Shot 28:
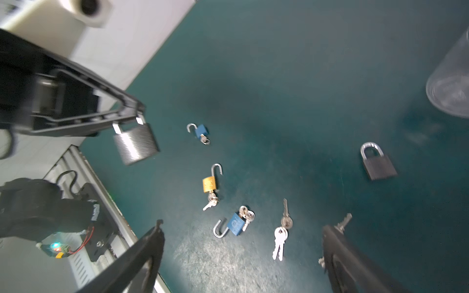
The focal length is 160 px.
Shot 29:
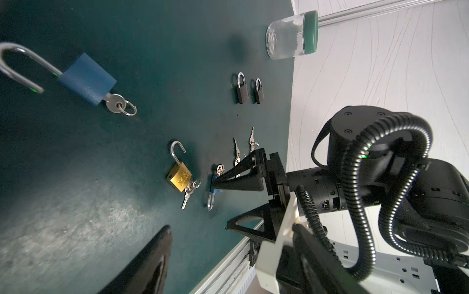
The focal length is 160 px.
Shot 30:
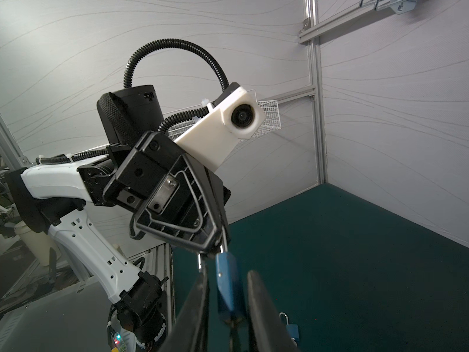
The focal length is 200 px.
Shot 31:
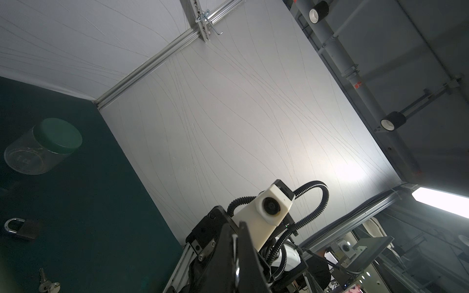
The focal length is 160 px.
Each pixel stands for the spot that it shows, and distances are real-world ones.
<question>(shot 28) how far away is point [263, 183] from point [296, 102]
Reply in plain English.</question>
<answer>The straight-line distance between point [296, 102] and point [263, 183] is 164mm.</answer>
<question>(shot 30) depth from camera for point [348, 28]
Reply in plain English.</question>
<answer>The z-distance from the camera to point [348, 28] is 610mm.</answer>
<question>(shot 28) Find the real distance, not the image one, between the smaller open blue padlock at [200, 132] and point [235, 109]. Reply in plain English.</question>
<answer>The distance separating the smaller open blue padlock at [200, 132] and point [235, 109] is roughly 91mm.</answer>
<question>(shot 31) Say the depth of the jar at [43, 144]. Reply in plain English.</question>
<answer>The camera sees the jar at [43, 144] at a depth of 345mm.</answer>
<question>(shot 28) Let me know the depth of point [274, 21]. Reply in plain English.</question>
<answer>Relative to the camera, point [274, 21] sits at a depth of 458mm.</answer>
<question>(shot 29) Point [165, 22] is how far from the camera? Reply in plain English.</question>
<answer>Looking through the camera, point [165, 22] is about 174mm away.</answer>
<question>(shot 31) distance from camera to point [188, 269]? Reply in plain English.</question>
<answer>From where the picture was taken, point [188, 269] is about 73mm away.</answer>
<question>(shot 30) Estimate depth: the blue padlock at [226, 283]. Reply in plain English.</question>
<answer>The z-distance from the camera to the blue padlock at [226, 283] is 88mm.</answer>
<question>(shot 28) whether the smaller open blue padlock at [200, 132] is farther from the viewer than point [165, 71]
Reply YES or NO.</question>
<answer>NO</answer>
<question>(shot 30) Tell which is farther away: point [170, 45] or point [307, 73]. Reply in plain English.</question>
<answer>Looking at point [170, 45] and point [307, 73], the one further back is point [307, 73].</answer>
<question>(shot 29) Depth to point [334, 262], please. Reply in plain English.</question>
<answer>Point [334, 262] appears at a camera distance of 68mm.</answer>
